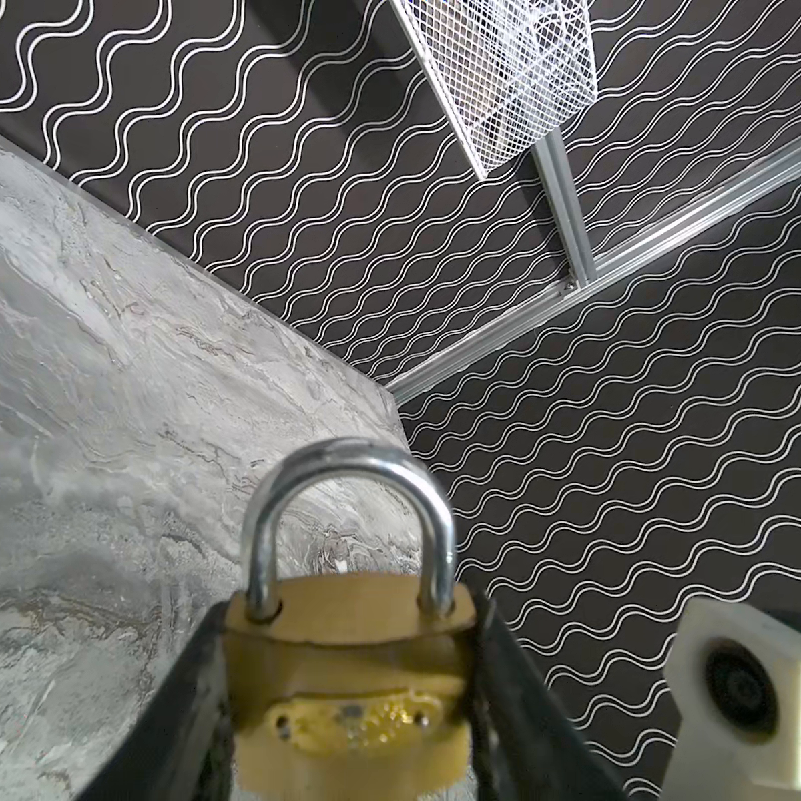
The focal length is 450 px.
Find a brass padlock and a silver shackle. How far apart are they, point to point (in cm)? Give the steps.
Brass padlock: pixel (348, 649), depth: about 7.3 cm
Silver shackle: pixel (335, 457), depth: about 7.5 cm
Gap in the image plane: about 2.9 cm
Depth gap = 7.5 - 7.3 = 0.2 cm
Distance = sqrt(gap in the image plane^2 + depth gap^2) = sqrt(2.9^2 + 0.2^2) = 2.9 cm
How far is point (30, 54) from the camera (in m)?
0.36
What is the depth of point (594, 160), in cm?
60.6
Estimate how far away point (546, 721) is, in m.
0.06
